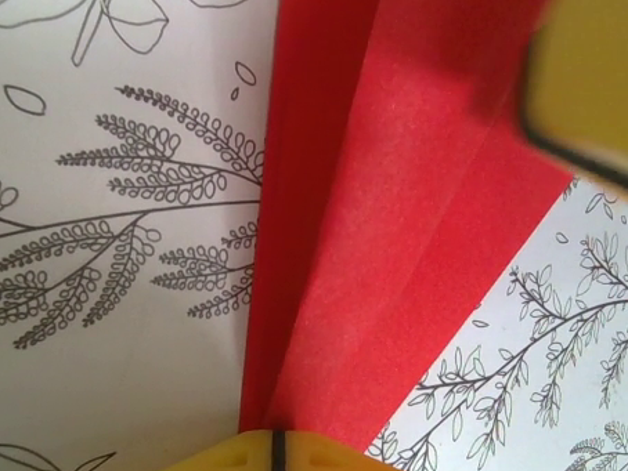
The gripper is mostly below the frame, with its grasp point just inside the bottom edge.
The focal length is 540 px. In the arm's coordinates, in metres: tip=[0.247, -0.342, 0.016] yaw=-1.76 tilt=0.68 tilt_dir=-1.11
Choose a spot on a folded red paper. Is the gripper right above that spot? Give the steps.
Folded red paper: pixel (374, 205)
Spot straight below the gripper: (267, 451)
Gap right in the image ≈ 0.017 m
Gap up in the image ≈ 0.043 m
Image right, in the arm's axes = (cos(yaw), sin(yaw)) = (cos(-1.76), sin(-1.76)) = (-0.188, -0.982)
Image up, in the arm's axes = (-sin(yaw), cos(yaw)) = (0.982, -0.188)
Move = gap right × image right + gap up × image up = 0.017 × (-0.188, -0.982) + 0.043 × (0.982, -0.188) = (0.039, -0.025) m
New position = tip + move = (0.247, -0.342) + (0.039, -0.025) = (0.286, -0.367) m
Distance to move = √(0.039² + (-0.025)²) = 0.046 m
Lined up (within 0.02 m)? 0.046 ≥ 0.02, so no
